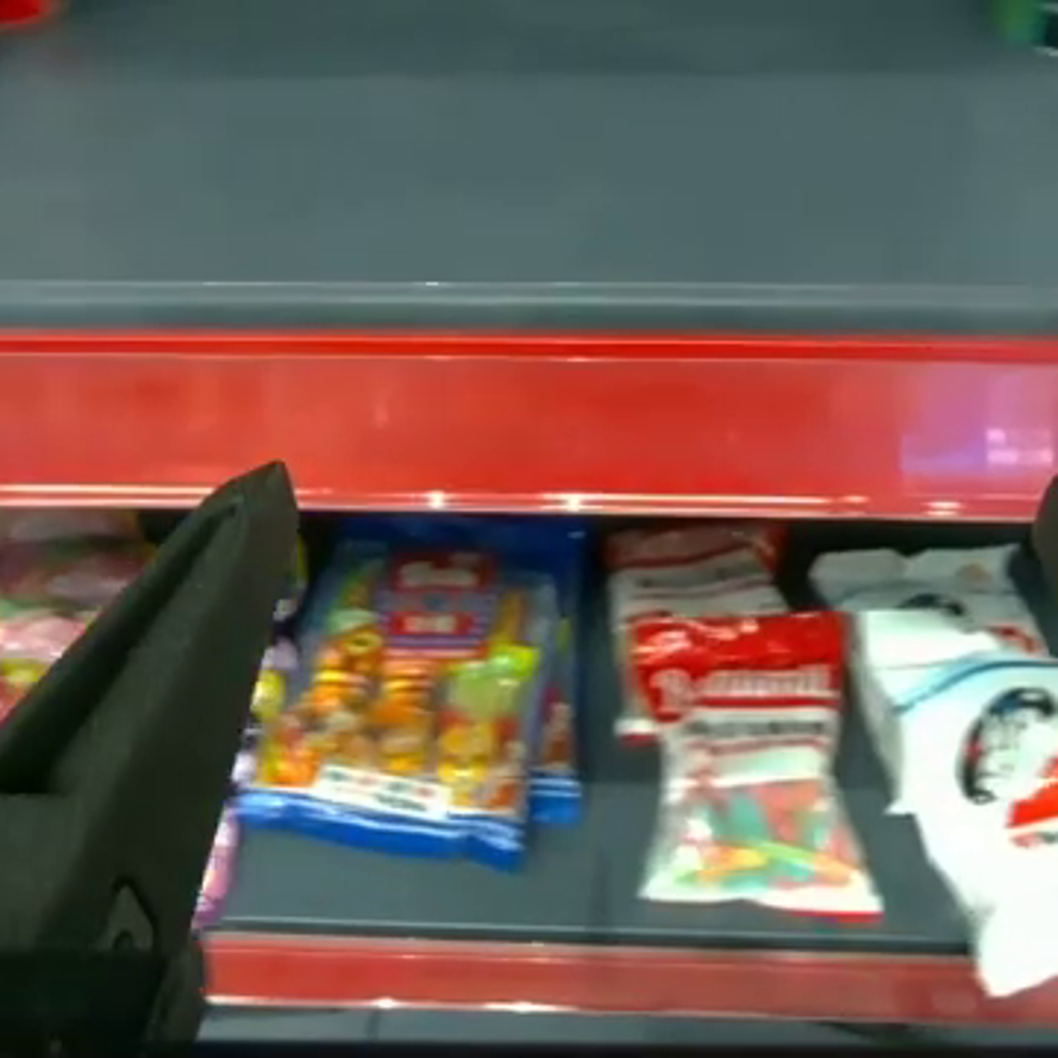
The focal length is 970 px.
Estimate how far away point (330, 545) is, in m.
0.554
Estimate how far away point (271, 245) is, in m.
0.207
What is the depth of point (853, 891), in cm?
43.9
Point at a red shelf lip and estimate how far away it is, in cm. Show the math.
Position in the image: (618, 424)
Edge pixels: (601, 508), (603, 335)
Apparent size = sqrt((603 - 601)^2 + (508 - 335)^2) = 173 px
Physical size: about 3.5 cm
Depth = focal length * physical size / apparent size = 970 * 3.5 / 173 = 19.6 cm
